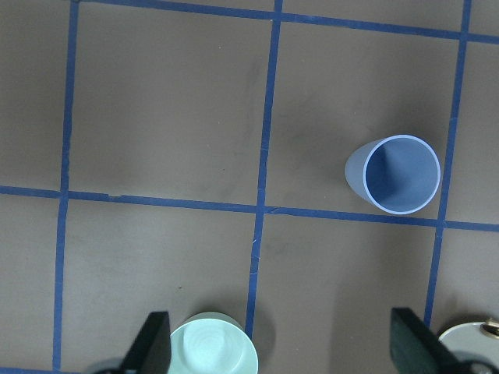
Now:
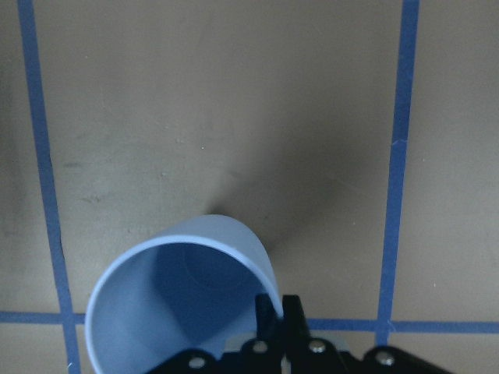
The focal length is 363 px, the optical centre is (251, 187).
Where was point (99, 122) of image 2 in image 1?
[301, 94]
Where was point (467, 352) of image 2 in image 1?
[485, 243]
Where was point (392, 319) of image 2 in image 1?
[446, 219]
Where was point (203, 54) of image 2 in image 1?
[361, 65]
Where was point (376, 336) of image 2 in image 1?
[436, 230]
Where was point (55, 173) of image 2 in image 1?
[272, 120]
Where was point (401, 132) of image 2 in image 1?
[455, 114]
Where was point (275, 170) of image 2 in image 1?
[391, 128]
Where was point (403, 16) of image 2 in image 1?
[458, 58]
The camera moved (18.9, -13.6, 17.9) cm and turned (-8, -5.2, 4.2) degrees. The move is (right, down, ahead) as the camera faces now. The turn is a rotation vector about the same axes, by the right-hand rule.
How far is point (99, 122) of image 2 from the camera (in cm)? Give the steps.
In image 1: (301, 94)
Lens distortion: small
Corrected for the turn = (301, 94) rotated by (8, 5.2, -4.2) degrees = (329, 31)
Disparity in x = 329 - 99 = 230 px
Pixels from centre = 329 - 251 = 78 px
Depth = (focal length * move right - pixels from centre * move ahead) / disparity = (363 * 18.9 - 78 * 17.9) / 230 = (6860.7 - 1396.2) / 230 = 5464.5 / 230 = 23.8 cm
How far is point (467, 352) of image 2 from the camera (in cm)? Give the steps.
In image 1: (485, 243)
Lens distortion: small
Corrected for the turn = (485, 243) rotated by (8, 5.2, -4.2) degrees = (534, 174)
Disparity in y = 174 - 352 = -178 px
Pixels from centre = 174 - 187 = -13 px
Depth = (focal length * move down - pixels from centre * move ahead) / disparity = (363 * (-13.6) - (-13) * 17.9) / (-178) = (-4936.8 - (-232.7)) / (-178) = -4704.1 / (-178) = 26.4 cm
